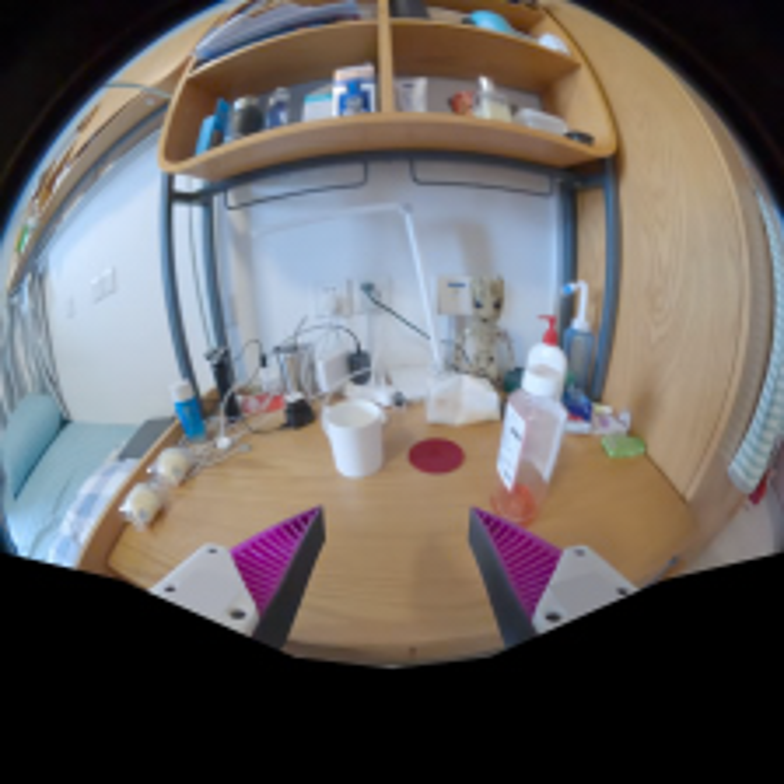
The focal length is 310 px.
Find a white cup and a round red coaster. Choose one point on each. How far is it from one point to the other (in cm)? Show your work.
White cup: pixel (355, 439), depth: about 39.2 cm
Round red coaster: pixel (435, 453), depth: about 46.7 cm
Gap across the image: about 12.0 cm
Depth gap = 46.7 - 39.2 = 7.5 cm
Straight-line distance = sqrt(gap across the image^2 + depth gap^2) = sqrt(12.0^2 + 7.5^2) = 14.2 cm
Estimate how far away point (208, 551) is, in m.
0.088
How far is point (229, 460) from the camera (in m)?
0.462
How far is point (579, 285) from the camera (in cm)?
48.7
